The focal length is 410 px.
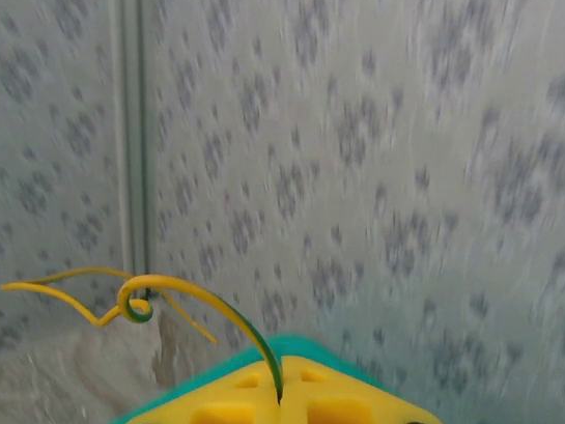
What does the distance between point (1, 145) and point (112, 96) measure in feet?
0.434

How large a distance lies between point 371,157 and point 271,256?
0.492ft

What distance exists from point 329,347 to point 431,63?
242mm

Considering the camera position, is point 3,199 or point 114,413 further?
point 3,199

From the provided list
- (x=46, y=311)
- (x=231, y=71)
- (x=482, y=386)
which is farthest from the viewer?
(x=46, y=311)

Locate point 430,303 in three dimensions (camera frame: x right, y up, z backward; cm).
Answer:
(10.2, -6.3, -27.8)

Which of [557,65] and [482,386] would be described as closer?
[557,65]

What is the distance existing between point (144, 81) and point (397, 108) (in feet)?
1.092

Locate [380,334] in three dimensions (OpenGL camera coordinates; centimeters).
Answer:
(7.7, -9.5, -31.3)

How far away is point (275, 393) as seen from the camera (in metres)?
0.074

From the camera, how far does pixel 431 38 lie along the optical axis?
0.804 feet

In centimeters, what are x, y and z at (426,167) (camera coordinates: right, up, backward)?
(9.2, 2.8, -26.2)

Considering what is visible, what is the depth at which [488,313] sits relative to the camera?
250 millimetres

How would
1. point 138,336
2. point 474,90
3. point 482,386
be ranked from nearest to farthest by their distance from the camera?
point 474,90 < point 482,386 < point 138,336

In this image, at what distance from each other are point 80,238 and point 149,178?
120 millimetres

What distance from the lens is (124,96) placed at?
0.486 metres

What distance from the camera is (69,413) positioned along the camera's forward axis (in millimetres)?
378

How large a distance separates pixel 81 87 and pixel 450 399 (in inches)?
18.81

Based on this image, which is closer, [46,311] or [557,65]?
[557,65]

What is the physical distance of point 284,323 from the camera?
0.396m

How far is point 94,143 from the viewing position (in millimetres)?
492

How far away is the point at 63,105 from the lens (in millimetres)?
453

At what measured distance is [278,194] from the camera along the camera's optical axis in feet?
1.205
